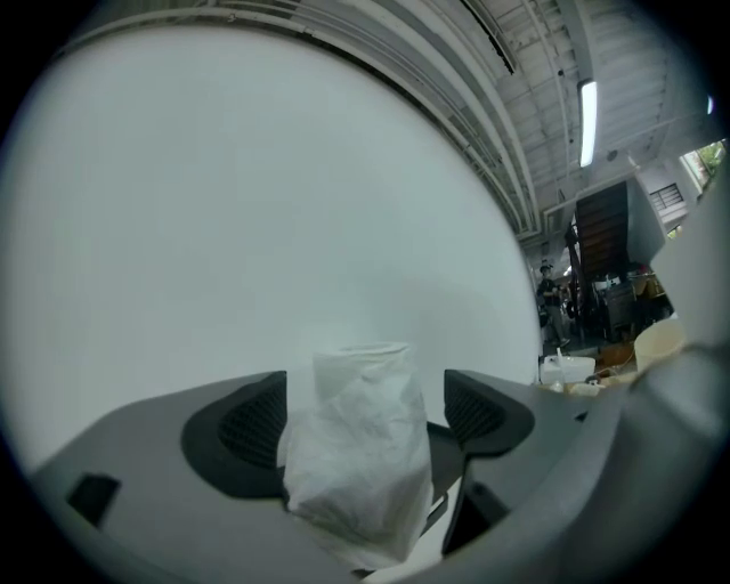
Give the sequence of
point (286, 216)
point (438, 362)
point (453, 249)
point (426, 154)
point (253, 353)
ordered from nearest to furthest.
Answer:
point (253, 353) → point (286, 216) → point (438, 362) → point (453, 249) → point (426, 154)

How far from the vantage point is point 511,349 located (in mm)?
518

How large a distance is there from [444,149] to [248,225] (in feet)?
3.296

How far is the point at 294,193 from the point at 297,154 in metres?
0.067

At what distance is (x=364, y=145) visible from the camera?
0.847 ft

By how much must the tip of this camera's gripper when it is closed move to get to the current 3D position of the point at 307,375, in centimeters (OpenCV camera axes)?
(-5.4, 1.6, 1.5)

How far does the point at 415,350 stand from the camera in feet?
0.661

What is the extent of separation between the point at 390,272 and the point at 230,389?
0.620ft

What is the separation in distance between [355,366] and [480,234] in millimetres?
667

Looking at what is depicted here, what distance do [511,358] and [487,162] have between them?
1.752m

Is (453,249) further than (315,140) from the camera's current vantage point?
Yes

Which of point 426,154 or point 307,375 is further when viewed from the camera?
point 426,154

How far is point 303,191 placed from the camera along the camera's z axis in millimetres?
164

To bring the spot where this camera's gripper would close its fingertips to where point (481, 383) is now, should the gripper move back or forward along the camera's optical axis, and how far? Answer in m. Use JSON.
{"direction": "back", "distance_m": 0.054}

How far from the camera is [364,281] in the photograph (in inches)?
7.15

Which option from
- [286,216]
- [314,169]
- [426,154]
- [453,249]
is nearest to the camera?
[286,216]

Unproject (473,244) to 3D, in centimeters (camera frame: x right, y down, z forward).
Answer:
(33.0, -13.6, 46.1)

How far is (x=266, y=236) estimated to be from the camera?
0.132 meters

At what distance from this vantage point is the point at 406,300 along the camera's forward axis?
213 mm

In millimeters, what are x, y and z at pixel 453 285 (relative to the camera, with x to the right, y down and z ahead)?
(167, -7, 302)

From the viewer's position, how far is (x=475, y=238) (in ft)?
1.598

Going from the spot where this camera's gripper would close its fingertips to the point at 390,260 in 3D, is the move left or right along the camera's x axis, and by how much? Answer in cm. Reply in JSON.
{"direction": "right", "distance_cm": 2.5}

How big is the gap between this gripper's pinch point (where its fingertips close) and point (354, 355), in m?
0.047

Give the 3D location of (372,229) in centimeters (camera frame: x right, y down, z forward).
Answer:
(0.9, -7.5, 20.9)

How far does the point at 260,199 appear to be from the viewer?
0.441ft

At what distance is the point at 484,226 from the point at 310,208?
79.1cm

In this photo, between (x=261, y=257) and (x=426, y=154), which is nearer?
(x=261, y=257)
